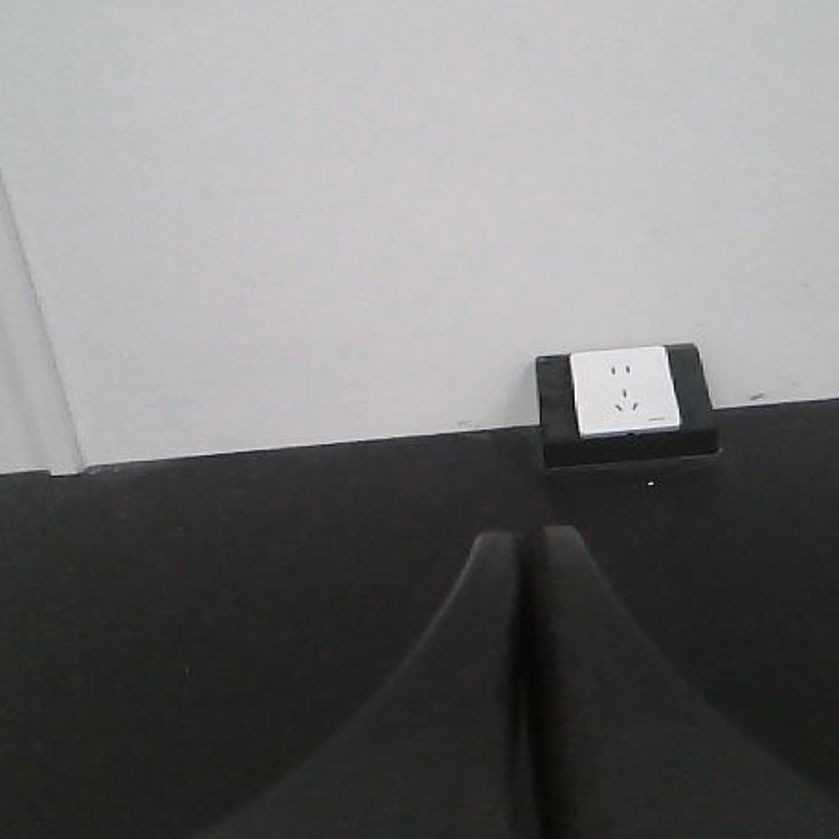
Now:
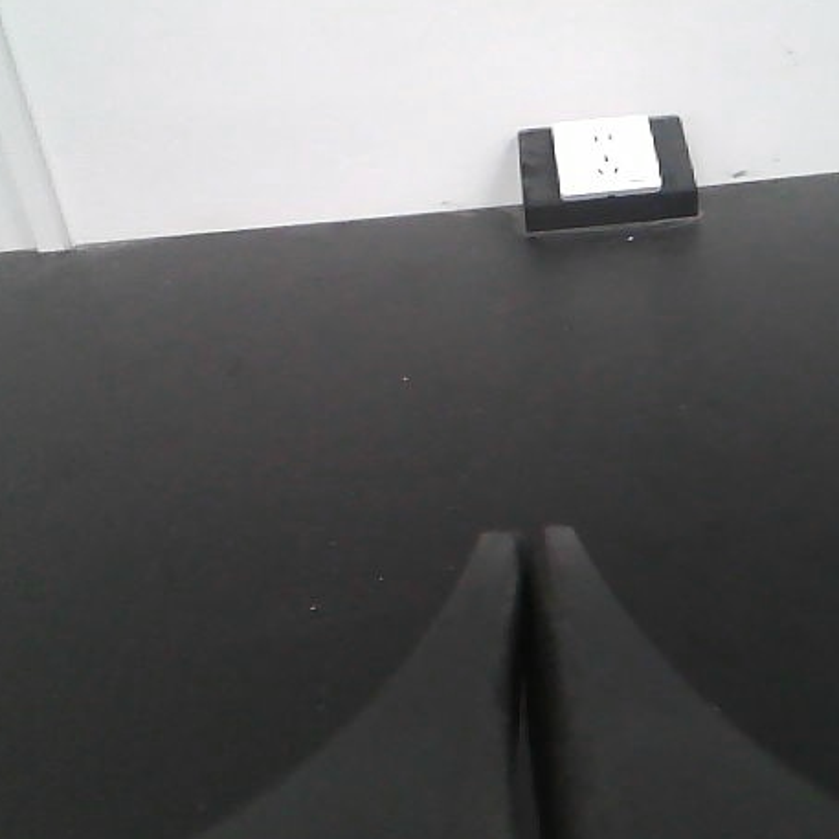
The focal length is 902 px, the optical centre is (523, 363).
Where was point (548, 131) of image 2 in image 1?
[565, 359]
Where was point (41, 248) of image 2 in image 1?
[53, 471]
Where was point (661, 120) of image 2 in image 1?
[679, 349]
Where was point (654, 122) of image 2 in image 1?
[671, 351]
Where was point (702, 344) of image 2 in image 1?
[730, 652]
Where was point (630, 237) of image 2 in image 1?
[651, 482]
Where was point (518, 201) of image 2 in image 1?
[534, 422]
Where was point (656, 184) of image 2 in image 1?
[675, 422]
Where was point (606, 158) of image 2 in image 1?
[625, 393]
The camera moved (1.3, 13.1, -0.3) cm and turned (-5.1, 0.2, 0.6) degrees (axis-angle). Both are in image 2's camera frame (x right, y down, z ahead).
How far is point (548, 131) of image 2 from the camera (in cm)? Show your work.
Same point in image 1: (565, 359)
Lens distortion: small
With the camera's turn undone = (565, 359) rotated by (5.1, -0.2, -0.6) degrees = (562, 278)
Parallax in y = 278 - 131 = 147 px
Pixels from centre = 278 - 363 = -85 px
Depth = (focal length * move down - pixels from centre * move ahead) / parallax = (902 * 13.1 - (-85) * (-0.3)) / 147 = (11816.2 - 25.5) / 147 = 11790.7 / 147 = 80.2 cm
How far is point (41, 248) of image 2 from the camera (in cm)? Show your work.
Same point in image 1: (53, 471)
Lens distortion: small
With the camera's turn undone = (53, 471) rotated by (5.1, -0.2, -0.6) degrees = (53, 395)
Parallax in y = 395 - 248 = 147 px
Pixels from centre = 395 - 363 = 32 px
Depth = (focal length * move down - pixels from centre * move ahead) / parallax = (902 * 13.1 - 32 * (-0.3)) / 147 = (11816.2 - (-9.6)) / 147 = 11825.8 / 147 = 80.4 cm
